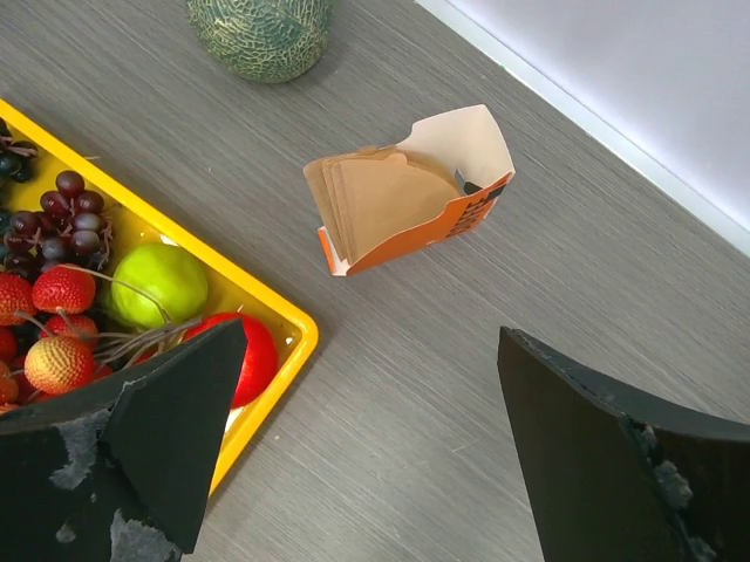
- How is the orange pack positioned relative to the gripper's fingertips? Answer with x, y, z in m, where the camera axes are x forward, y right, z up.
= (0.223, 0.013, 0.082)
